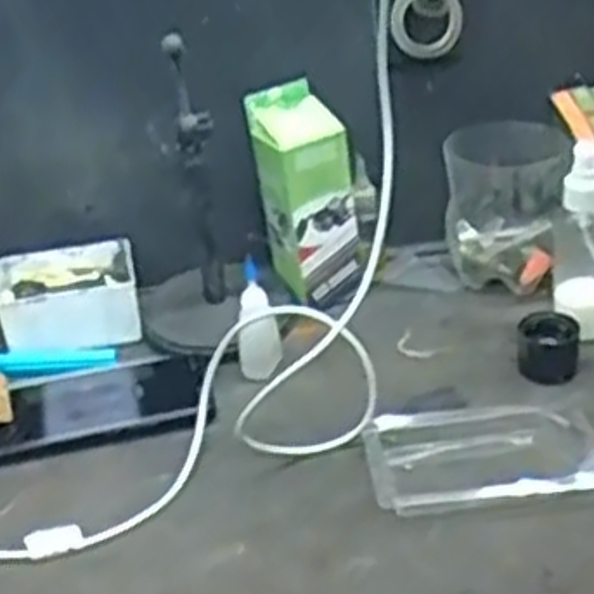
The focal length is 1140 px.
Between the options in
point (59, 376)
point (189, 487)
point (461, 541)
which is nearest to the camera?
point (461, 541)

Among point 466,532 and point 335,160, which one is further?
point 335,160

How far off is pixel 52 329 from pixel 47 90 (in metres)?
0.171

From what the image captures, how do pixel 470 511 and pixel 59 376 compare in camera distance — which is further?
pixel 59 376

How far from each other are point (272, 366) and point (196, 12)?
255mm

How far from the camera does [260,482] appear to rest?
0.693 metres

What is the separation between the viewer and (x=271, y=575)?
2.077 feet

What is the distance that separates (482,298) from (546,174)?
0.109 meters

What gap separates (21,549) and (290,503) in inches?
6.27

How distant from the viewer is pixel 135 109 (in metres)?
0.839

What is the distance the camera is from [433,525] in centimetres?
63.2

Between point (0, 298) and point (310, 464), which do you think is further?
point (0, 298)

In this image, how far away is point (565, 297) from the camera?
80.1 centimetres

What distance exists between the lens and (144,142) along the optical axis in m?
0.848

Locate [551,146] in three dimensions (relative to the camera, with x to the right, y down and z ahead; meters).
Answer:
(0.186, -0.110, 0.838)

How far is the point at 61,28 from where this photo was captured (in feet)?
2.653

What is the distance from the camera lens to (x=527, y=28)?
33.02 inches

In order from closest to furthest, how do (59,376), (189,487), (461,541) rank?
1. (461,541)
2. (189,487)
3. (59,376)

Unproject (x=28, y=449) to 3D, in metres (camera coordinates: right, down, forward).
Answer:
(-0.174, 0.099, 0.741)

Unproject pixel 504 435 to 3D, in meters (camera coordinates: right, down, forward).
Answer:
(0.129, 0.086, 0.702)

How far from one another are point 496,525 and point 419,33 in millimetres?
358

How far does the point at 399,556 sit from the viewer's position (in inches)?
24.60

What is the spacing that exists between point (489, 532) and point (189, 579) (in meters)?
0.170
